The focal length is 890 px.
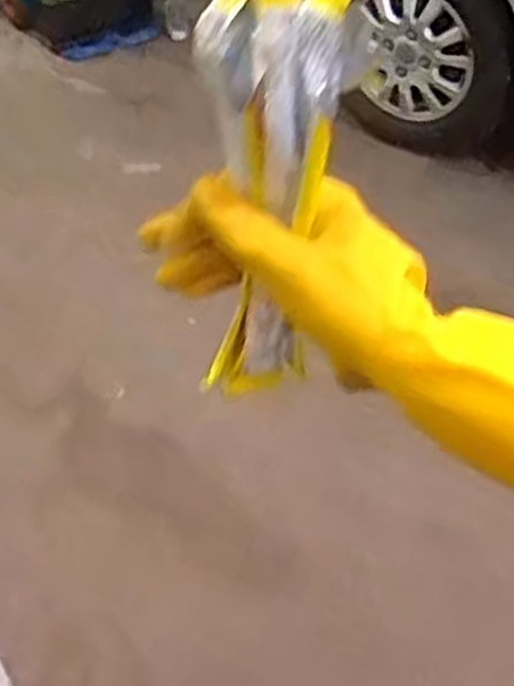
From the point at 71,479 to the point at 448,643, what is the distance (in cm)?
79.1

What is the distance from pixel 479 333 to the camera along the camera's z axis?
15.54 inches

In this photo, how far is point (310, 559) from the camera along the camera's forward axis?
4.829 ft

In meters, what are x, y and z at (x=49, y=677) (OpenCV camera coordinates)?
(-0.332, 0.530, 1.463)

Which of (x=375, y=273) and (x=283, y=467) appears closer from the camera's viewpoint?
(x=375, y=273)

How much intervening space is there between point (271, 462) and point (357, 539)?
0.594 ft

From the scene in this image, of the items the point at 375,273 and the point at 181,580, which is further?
the point at 181,580

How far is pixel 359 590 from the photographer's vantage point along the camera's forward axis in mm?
1458

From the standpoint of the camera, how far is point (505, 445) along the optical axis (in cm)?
37.9

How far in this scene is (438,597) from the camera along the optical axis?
1.444 meters

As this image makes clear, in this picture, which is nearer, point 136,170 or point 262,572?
point 262,572

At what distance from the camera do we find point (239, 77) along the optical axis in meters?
0.360

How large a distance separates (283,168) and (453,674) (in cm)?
125.3

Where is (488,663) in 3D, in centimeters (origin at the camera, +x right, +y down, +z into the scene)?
(35.7, 49.2, 143.2)

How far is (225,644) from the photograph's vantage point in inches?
57.09

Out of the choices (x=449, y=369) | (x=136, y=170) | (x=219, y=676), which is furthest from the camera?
(x=136, y=170)

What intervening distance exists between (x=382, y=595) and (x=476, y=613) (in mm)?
147

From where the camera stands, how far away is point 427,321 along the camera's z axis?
0.391 meters

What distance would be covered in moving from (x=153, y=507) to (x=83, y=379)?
377mm

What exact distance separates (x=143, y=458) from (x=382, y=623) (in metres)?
0.522

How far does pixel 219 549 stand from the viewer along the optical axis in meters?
1.474

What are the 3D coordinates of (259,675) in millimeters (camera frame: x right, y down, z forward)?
(3, 516, 1441)

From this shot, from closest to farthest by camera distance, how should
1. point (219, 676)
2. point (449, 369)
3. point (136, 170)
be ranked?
point (449, 369)
point (219, 676)
point (136, 170)
